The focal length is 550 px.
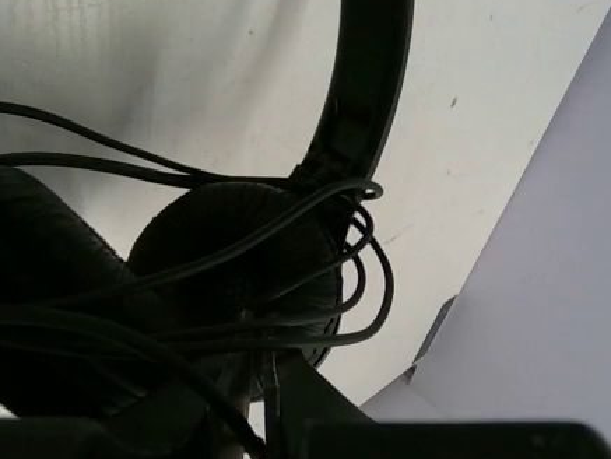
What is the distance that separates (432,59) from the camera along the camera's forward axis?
1.075ft

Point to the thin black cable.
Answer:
[390,284]

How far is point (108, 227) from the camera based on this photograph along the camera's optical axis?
0.709 feet

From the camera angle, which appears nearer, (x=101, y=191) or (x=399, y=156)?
(x=101, y=191)

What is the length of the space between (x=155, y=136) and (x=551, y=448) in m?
0.198

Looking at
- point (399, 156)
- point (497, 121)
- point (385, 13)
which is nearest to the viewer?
point (385, 13)

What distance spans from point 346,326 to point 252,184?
310 millimetres

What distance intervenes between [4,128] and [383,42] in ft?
0.392

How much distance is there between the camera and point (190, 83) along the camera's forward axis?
0.209m

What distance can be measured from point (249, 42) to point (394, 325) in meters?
0.402

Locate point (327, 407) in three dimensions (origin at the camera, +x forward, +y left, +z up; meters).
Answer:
(0.080, -0.003, -0.026)

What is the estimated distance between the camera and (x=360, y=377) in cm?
57.7

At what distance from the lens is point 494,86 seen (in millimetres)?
411

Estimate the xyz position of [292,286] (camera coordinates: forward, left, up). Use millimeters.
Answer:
(154, 4, -16)

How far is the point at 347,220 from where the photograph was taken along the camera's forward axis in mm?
175

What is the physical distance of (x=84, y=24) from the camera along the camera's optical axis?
16.7cm

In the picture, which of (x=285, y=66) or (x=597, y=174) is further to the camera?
(x=597, y=174)

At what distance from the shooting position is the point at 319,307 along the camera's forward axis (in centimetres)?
15.9

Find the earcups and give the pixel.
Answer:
(231, 265)
